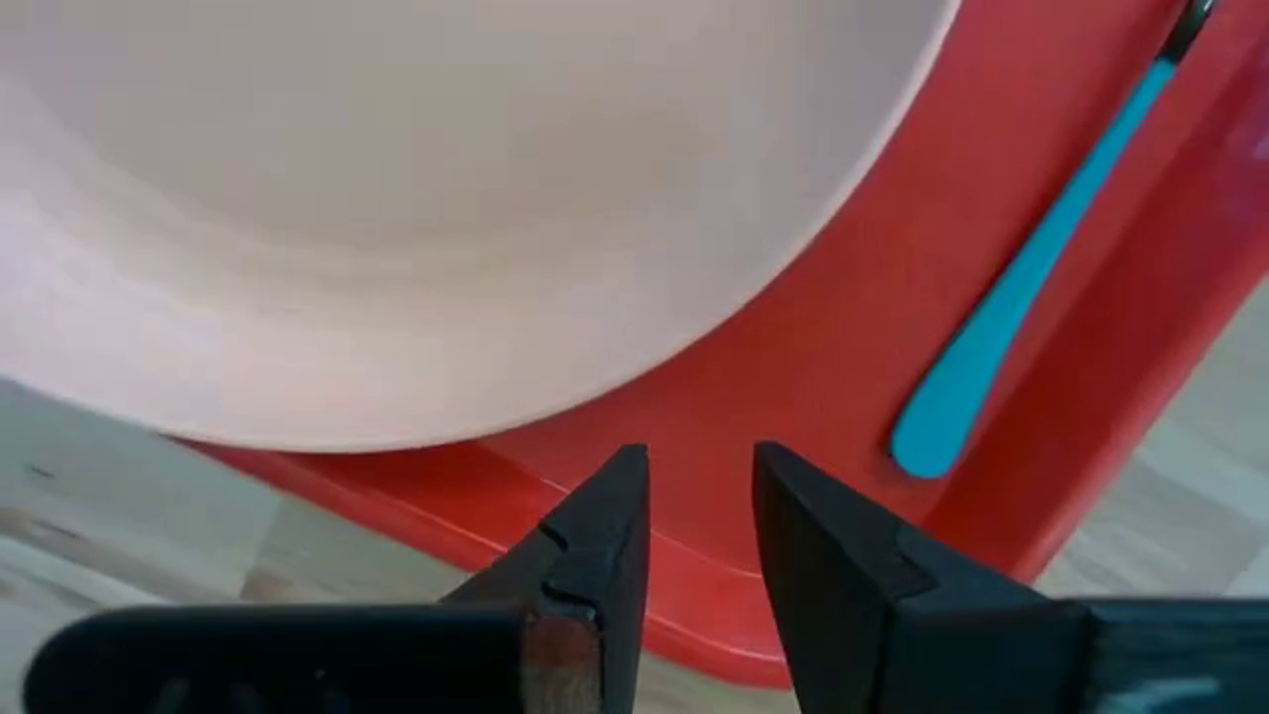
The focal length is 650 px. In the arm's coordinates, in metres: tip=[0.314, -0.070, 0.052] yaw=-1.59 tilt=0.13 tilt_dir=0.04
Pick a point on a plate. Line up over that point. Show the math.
Plate: at (459, 179)
Where the gripper would land: (686, 377)
Offset right in the picture ~ -0.056 m
Offset up in the picture ~ 0.050 m
Picture right, in the arm's axes = (cos(yaw), sin(yaw)) = (cos(-1.59), sin(-1.59)) = (-0.019, -1.000)
Picture up, in the arm's axes = (-sin(yaw), cos(yaw)) = (1.000, -0.019)
Move = offset right * picture right + offset up * picture up = -0.056 * (-0.019, -1.000) + 0.050 * (1.000, -0.019) = (0.051, 0.055) m
Goal = tip + move = (0.314, -0.070) + (0.051, 0.055) = (0.365, -0.015) m
Distance to move = sqrt(0.051**2 + 0.055**2) = 0.075 m
Lined up before moving (within 0.02 m)? 0.075 >= 0.02, so no
